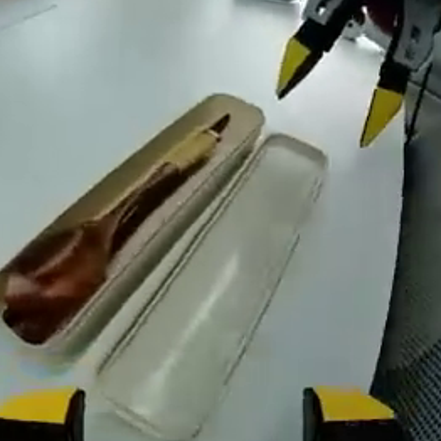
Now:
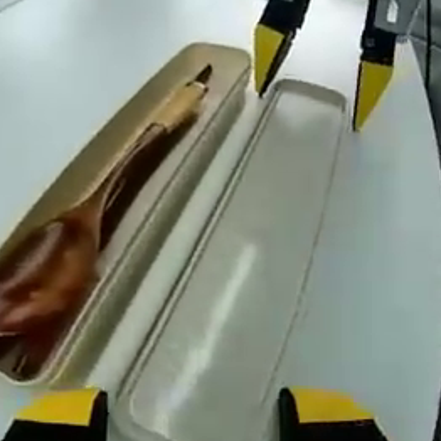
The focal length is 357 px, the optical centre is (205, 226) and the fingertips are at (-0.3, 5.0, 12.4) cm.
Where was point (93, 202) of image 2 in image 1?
[110, 218]
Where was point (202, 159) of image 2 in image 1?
[207, 196]
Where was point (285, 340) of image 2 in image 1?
[248, 342]
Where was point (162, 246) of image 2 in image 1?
[160, 261]
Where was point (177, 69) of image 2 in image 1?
[197, 117]
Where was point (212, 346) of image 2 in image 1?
[187, 338]
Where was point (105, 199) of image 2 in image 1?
[119, 217]
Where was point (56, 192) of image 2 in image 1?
[81, 206]
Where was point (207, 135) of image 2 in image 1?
[214, 177]
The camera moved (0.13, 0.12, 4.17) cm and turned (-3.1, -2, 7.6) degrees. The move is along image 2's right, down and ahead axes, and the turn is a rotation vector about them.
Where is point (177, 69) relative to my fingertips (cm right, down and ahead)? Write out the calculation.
In image 1: (197, 117)
Lens distortion: too large to triangulate
Depth by eye ≈ 22.5 cm
Right of the camera ≈ -1.9 cm
Down from the camera ≈ -10.6 cm
Offset = (right, down, depth) - fingertips = (-1.9, -10.6, 22.5) - (-0.3, 5.0, 12.4) = (-1.6, -15.6, 10.1) cm
Between the fingers? no
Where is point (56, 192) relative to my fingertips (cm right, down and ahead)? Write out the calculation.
In image 1: (81, 206)
Lens distortion: too large to triangulate
Depth by eye ≈ 15.2 cm
Right of the camera ≈ -6.8 cm
Down from the camera ≈ -1.6 cm
Offset = (right, down, depth) - fingertips = (-6.8, -1.6, 15.2) - (-0.3, 5.0, 12.4) = (-6.5, -6.6, 2.8) cm
Between the fingers? no
